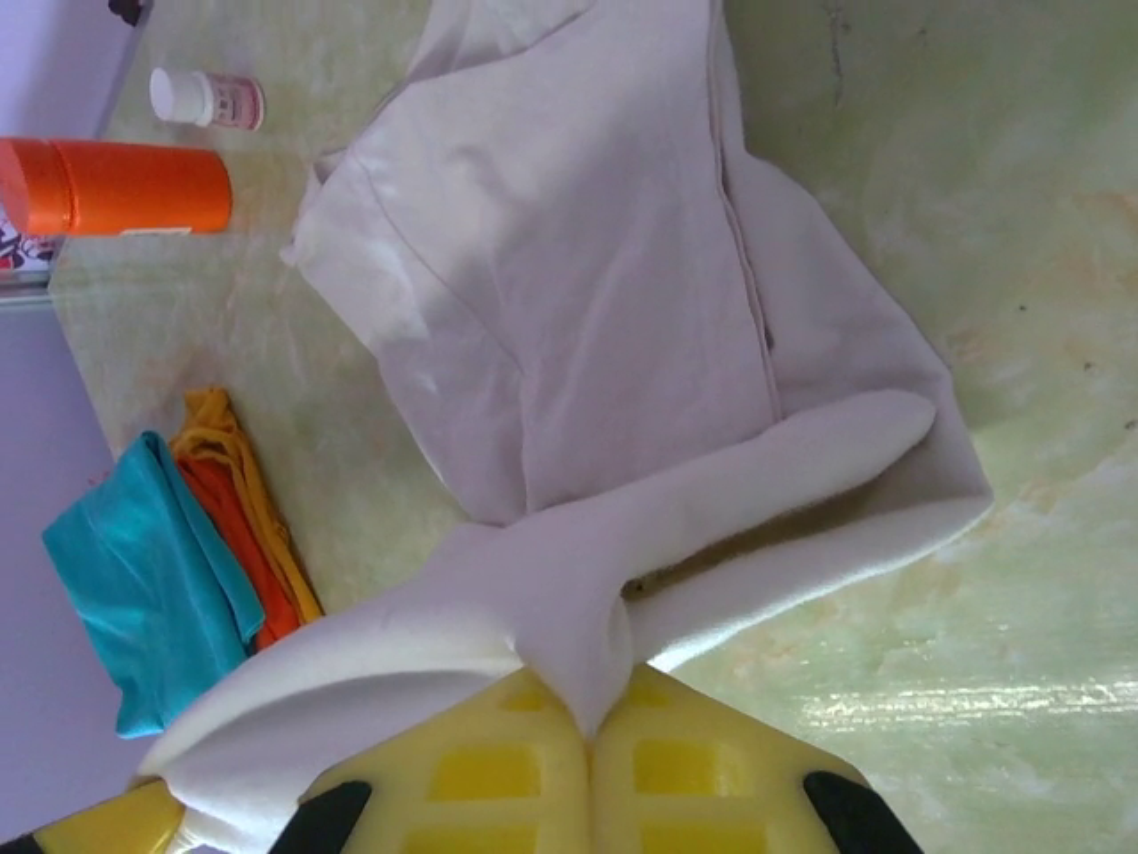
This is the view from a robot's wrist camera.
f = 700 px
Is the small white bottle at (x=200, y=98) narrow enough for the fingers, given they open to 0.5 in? nope
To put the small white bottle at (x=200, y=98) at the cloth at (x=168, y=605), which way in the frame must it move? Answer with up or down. down
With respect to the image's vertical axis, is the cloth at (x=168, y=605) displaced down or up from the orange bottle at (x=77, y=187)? down
